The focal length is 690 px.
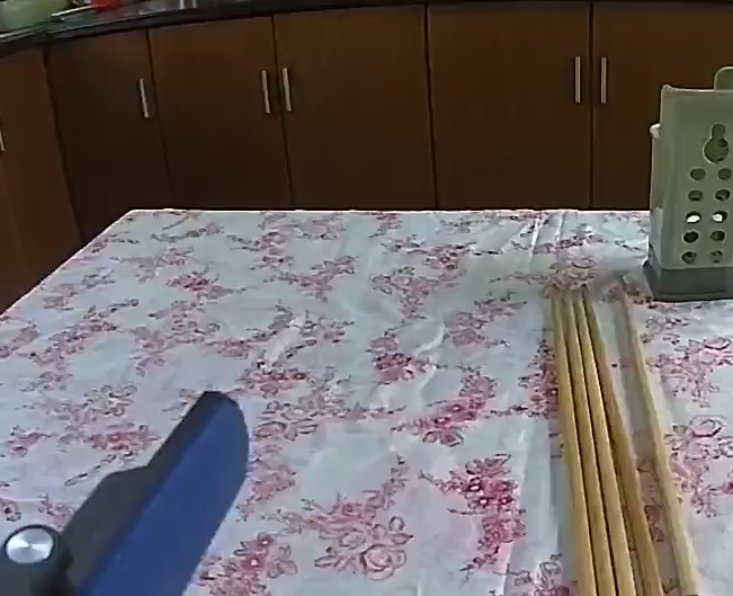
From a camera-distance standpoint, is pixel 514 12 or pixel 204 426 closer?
pixel 204 426

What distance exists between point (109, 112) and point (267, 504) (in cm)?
178.0

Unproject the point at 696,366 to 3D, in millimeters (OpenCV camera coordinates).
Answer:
(181, 42, 355)

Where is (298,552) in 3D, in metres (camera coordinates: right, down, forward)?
(-0.033, 0.109, 0.285)

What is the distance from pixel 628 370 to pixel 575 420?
58mm

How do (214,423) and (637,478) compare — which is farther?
(637,478)

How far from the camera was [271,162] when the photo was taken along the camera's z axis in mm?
1769

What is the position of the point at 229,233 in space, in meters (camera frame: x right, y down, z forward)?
(-0.123, -0.054, 0.606)

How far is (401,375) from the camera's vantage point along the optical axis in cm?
38.9

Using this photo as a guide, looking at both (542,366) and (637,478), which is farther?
(542,366)

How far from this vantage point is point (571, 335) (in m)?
0.40

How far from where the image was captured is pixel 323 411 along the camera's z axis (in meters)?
0.37

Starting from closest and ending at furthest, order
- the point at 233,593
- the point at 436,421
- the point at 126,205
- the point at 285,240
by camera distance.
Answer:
1. the point at 233,593
2. the point at 436,421
3. the point at 285,240
4. the point at 126,205

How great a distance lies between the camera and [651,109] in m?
1.46

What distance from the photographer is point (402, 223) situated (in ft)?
1.93

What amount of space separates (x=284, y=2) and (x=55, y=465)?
1466mm

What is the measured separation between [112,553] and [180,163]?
1870 millimetres

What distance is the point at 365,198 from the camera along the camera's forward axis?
1750mm

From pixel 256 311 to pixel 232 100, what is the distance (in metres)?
1.36

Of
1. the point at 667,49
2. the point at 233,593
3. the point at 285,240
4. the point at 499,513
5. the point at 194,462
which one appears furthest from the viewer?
the point at 667,49

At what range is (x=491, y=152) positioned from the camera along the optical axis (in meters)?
1.61

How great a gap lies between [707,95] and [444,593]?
30.1 cm

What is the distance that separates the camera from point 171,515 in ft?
0.31
